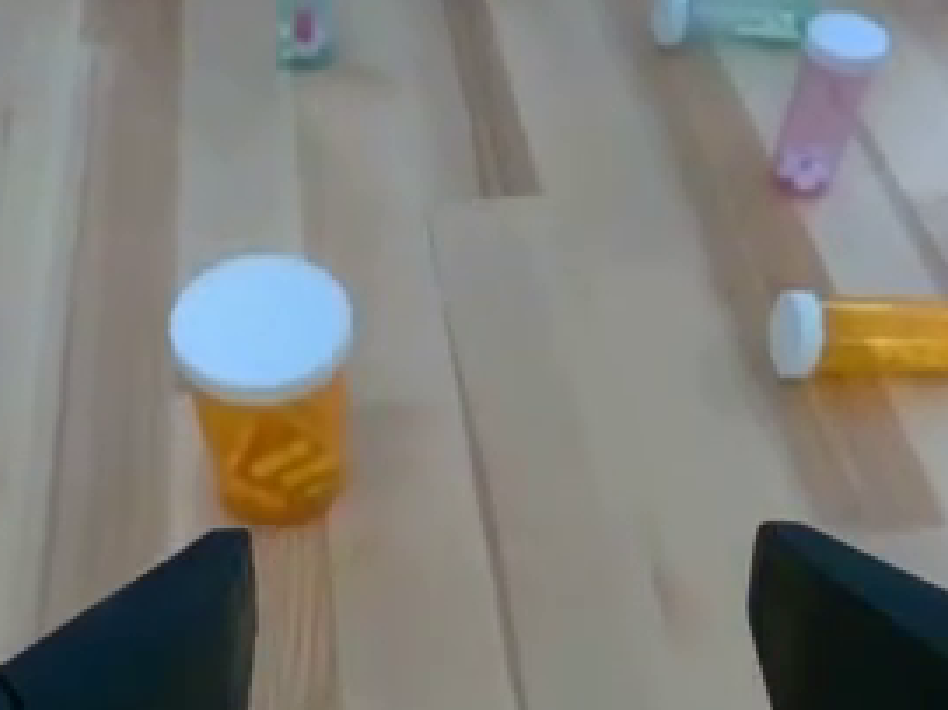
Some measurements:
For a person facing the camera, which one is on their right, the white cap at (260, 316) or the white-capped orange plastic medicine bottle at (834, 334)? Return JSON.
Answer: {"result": "the white cap"}
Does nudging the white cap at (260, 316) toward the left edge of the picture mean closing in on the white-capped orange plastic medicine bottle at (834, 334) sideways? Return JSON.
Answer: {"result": "no"}
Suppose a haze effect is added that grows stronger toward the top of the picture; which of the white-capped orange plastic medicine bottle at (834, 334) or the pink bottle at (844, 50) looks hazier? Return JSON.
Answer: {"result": "the pink bottle"}
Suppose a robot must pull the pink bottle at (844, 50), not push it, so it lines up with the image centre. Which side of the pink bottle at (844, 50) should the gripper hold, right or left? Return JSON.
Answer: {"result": "left"}
